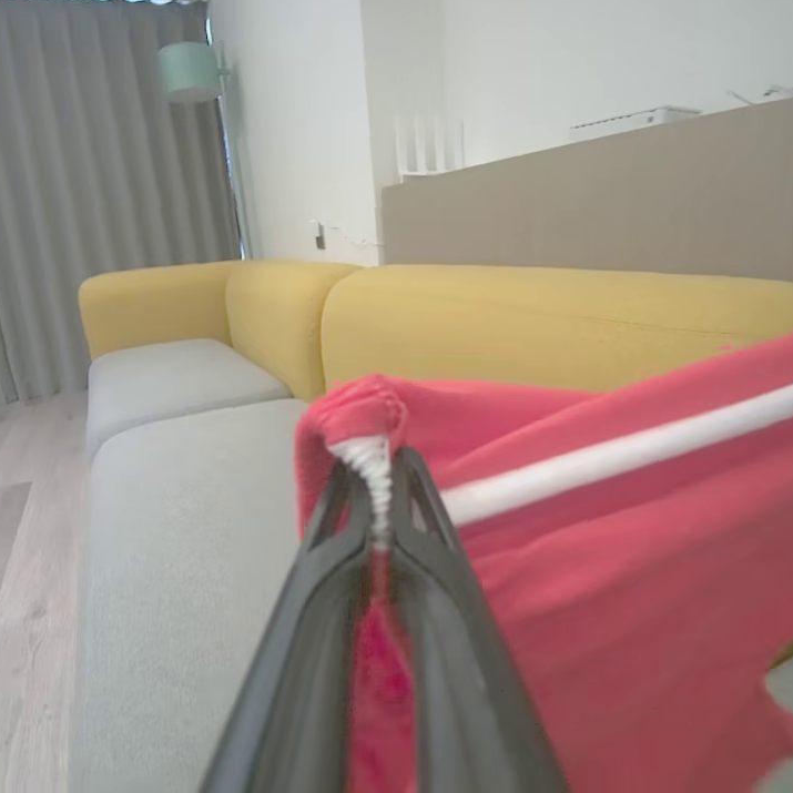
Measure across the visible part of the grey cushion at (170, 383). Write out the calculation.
True span ≈ 54.1 cm
Opposite edges: (87, 410), (247, 360)
Span in the image = sqrt((247 - 87)^2 + (410 - 360)^2) = 168 px
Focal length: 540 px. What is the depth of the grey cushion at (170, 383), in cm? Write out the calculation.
Distance = focal length * true span / span in the image = 540 * 54.1 / 168 = 173.9 cm
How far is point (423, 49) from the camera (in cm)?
160.7
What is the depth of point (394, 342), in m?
1.06
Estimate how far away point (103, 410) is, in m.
1.55
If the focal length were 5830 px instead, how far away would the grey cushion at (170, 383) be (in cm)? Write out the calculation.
Distance = focal length * true span / span in the image = 5830 * 54.1 / 168 = 1877.4 cm
